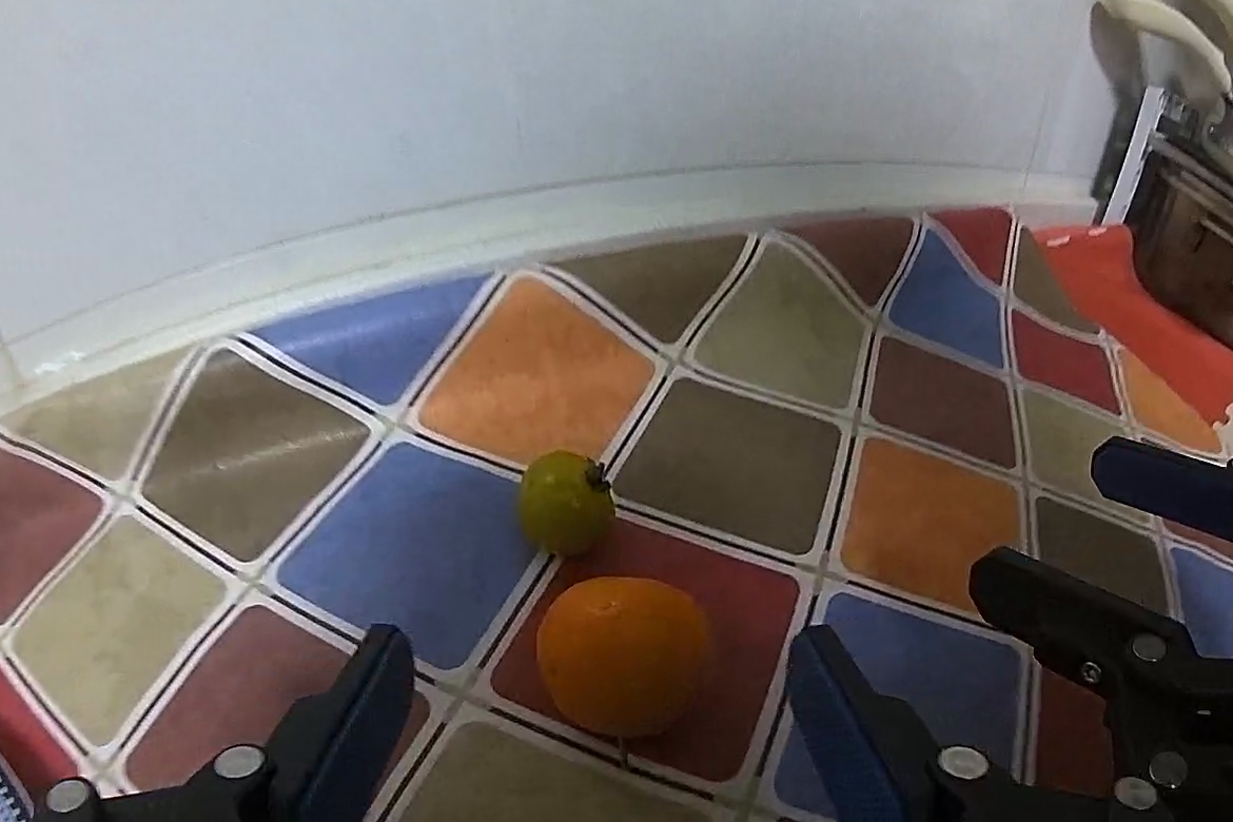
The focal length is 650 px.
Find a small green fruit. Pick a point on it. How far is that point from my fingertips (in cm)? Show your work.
Where the fingertips would meet: at (598, 635), depth ≈ 13.1 cm
Small green fruit: at (566, 503), depth ≈ 17.0 cm
Ahead = object depth − fingertip depth = 17.0 − 13.1 = 3.9 cm
Right of the fingertips ≈ -0.9 cm
Down from the fingertips ≈ -2.5 cm
Distance = √(ahead² + right² + down²) = √(3.9² + (-0.9)² + (-2.5)²) = 4.7 cm
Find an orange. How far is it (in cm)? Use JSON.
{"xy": [624, 654], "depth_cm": 12.7}
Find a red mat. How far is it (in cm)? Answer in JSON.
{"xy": [1135, 320], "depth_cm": 31.8}
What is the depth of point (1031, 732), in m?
0.141
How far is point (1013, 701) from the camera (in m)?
0.149
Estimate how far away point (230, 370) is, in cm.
18.5
